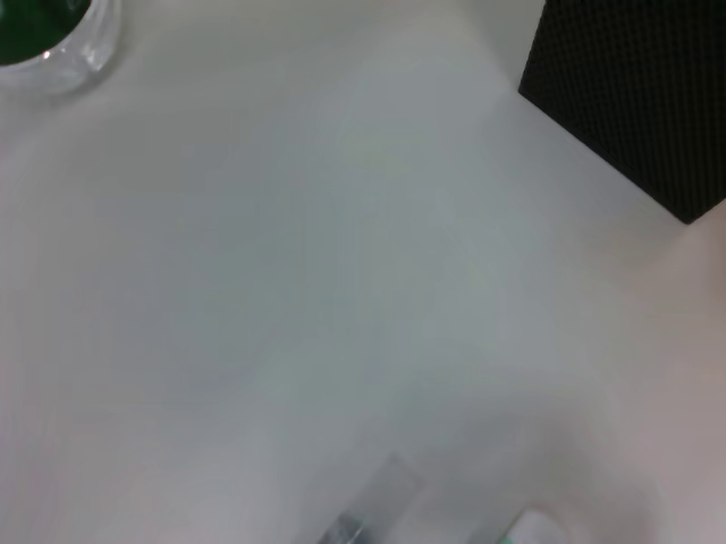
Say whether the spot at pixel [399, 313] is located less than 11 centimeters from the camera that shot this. no
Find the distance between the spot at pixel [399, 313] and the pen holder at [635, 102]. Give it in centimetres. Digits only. 9.0
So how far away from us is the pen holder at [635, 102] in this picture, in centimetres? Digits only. 18.9
